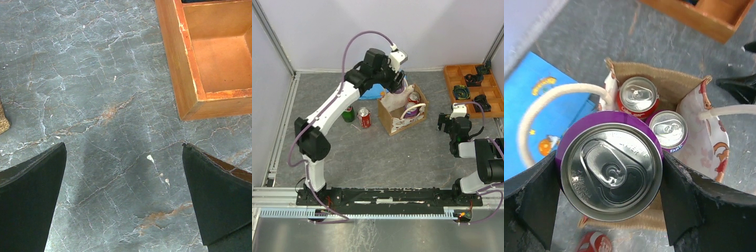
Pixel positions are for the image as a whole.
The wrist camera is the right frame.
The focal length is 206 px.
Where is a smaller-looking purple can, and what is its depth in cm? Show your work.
Pixel: (669, 129)
Edges: (660, 112), (681, 147)
Apparent size = √((681 − 660)² + (147 − 112)²) = 41 px
True size ≈ 5.8 cm
Distance from the camera = focal length × true size / apparent size = 206 × 5.8 / 41 = 29.1 cm
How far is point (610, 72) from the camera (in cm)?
27.2
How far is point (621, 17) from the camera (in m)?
0.450
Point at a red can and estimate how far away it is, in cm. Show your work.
Pixel: (637, 97)
Edges: (619, 88), (658, 105)
Apparent size = √((658 − 619)² + (105 − 88)²) = 43 px
True size ≈ 6.3 cm
Distance from the camera = focal length × true size / apparent size = 206 × 6.3 / 43 = 30.2 cm
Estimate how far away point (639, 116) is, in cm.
30.4
